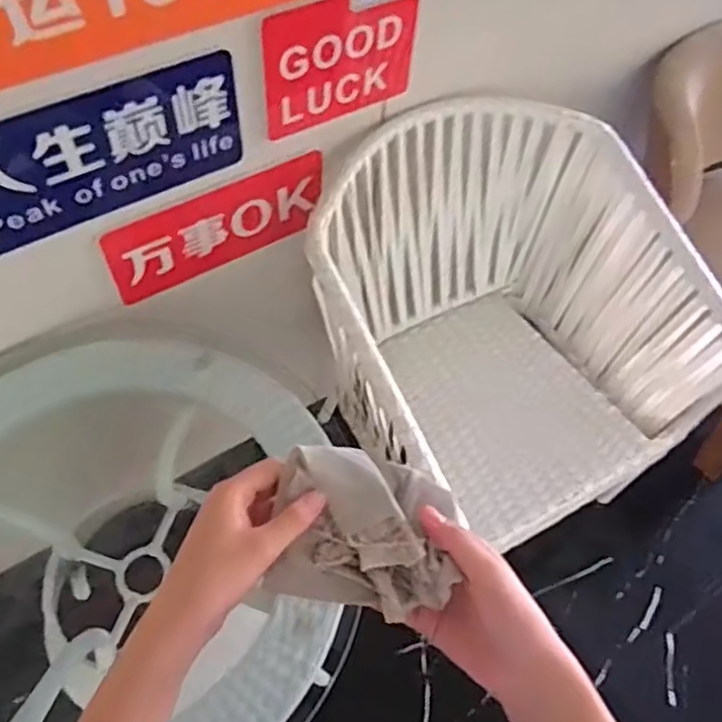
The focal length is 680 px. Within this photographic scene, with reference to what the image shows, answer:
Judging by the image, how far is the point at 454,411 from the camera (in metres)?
1.270

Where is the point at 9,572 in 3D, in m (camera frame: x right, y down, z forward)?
(-0.504, 0.304, 0.972)

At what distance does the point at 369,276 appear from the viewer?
1.194 meters

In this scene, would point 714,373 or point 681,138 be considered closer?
point 714,373

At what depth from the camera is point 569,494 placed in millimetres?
1159

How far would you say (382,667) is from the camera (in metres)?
1.387

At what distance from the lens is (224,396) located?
0.966 m

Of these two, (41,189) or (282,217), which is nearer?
(41,189)

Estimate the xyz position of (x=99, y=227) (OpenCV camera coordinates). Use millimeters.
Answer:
(-347, -178, 900)

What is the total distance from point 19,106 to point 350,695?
1201 millimetres

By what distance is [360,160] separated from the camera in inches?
40.31

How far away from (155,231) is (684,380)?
0.915m

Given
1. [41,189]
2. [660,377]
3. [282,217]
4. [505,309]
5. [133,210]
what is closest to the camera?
[41,189]

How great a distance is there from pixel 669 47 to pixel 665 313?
1.774 feet

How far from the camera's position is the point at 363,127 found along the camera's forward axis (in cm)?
103.3

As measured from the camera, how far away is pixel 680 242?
3.538 ft

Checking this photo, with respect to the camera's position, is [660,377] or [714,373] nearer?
[714,373]

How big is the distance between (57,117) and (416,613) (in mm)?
646

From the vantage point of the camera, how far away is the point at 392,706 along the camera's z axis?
136.4 centimetres

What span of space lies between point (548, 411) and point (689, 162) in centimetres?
55.0

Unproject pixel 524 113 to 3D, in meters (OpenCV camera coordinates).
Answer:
(0.268, -0.405, 1.111)

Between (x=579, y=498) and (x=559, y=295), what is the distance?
1.380 feet

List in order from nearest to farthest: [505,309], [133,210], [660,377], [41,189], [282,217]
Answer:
[41,189]
[133,210]
[282,217]
[660,377]
[505,309]
